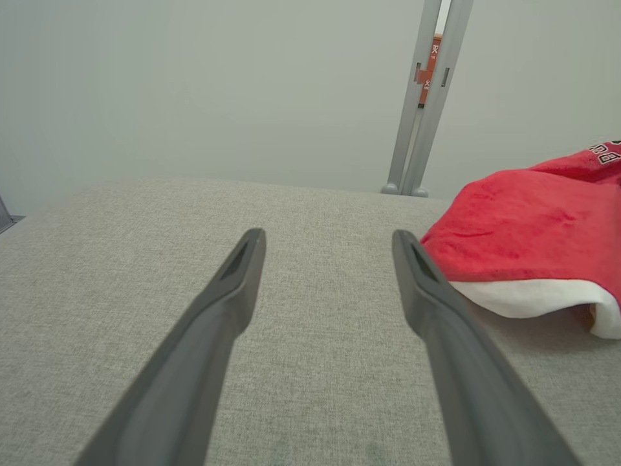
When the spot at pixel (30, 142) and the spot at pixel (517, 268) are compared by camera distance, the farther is the spot at pixel (30, 142).
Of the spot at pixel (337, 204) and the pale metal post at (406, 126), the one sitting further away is the pale metal post at (406, 126).
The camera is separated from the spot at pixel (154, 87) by 25.2 in.
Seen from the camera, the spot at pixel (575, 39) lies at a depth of 21.6 in.
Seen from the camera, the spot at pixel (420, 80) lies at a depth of 24.2 in.
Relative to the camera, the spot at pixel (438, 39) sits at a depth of 22.5 in.
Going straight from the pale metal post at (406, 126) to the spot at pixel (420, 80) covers 3.7 in.
